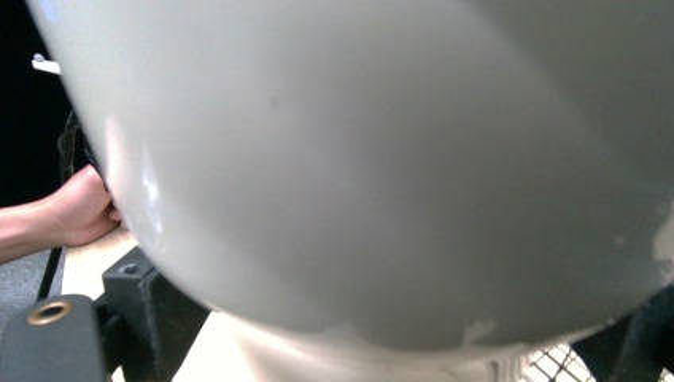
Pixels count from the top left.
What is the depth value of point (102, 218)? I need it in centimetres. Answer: 35.6
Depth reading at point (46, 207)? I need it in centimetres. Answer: 32.3
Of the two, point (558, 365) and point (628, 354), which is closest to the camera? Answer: point (628, 354)
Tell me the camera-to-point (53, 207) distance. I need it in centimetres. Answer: 32.4
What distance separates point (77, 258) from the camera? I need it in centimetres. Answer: 34.1
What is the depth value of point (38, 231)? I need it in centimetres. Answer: 32.5
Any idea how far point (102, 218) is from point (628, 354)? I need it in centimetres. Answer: 41.6
